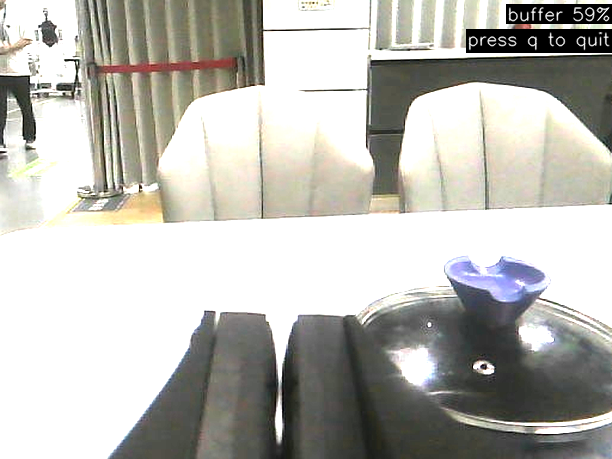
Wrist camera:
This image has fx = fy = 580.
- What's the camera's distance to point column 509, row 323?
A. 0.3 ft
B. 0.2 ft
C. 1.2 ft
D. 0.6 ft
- C.
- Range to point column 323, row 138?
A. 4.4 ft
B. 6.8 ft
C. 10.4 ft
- A.
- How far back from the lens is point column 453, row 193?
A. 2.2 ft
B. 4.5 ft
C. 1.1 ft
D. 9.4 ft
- B.
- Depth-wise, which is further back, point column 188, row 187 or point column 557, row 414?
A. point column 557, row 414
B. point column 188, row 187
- B.
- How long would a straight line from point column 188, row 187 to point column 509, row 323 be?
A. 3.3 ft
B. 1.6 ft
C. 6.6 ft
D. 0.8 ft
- A.
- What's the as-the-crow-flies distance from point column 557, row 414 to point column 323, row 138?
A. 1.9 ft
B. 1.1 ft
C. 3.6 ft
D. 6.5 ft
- C.
